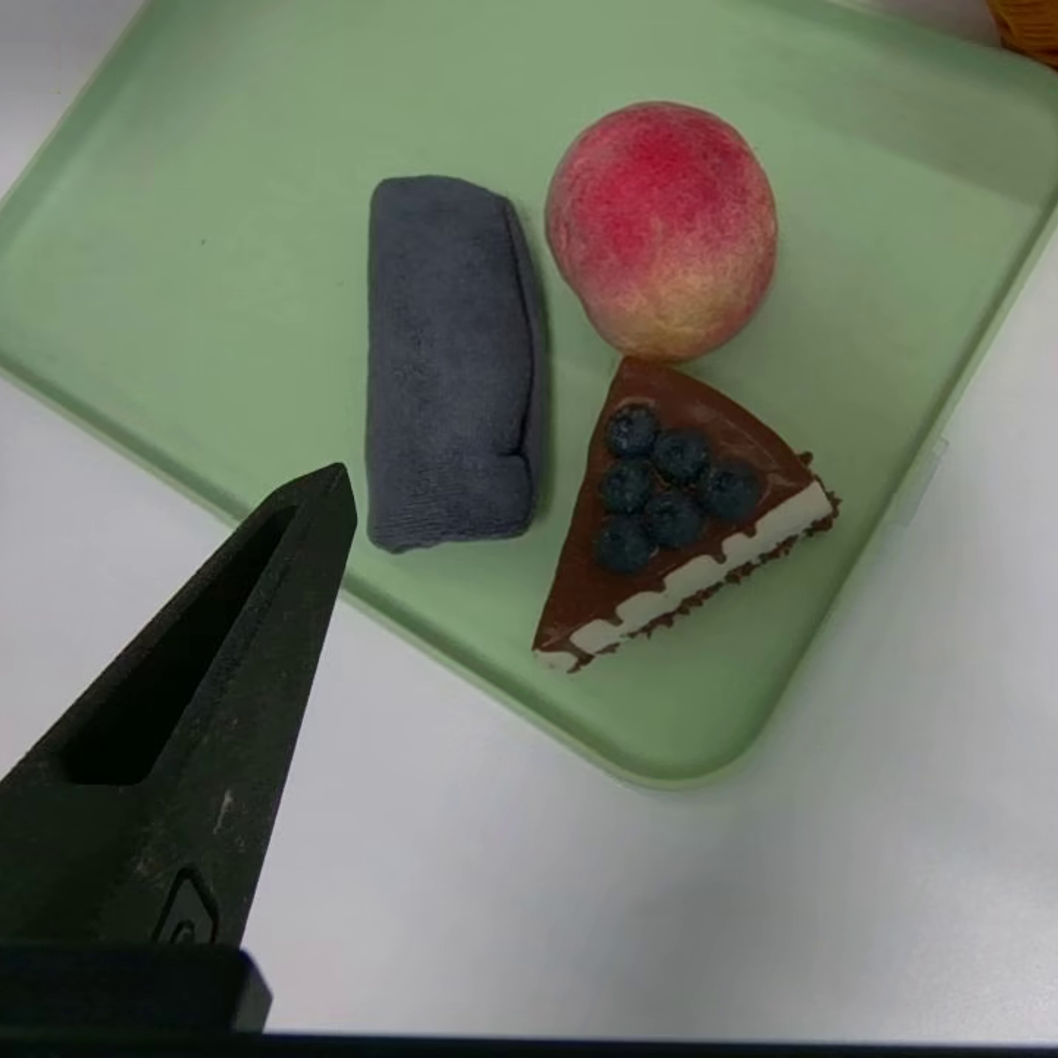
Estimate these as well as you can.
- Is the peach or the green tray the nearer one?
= peach
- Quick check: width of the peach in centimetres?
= 6.6
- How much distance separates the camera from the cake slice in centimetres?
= 25.8
